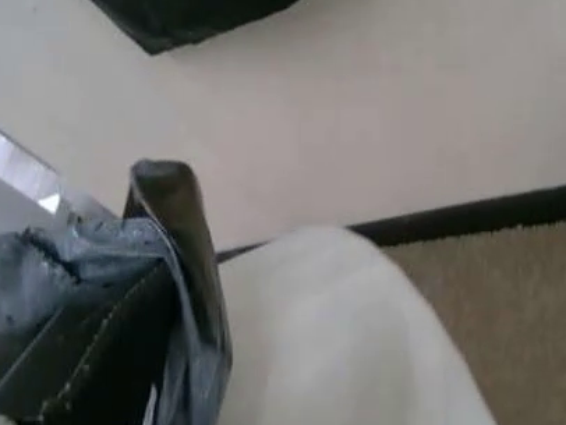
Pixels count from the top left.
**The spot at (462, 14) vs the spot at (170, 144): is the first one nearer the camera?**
yes

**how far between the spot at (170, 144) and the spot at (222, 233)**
8.3 in

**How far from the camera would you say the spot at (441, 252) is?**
26.3 in

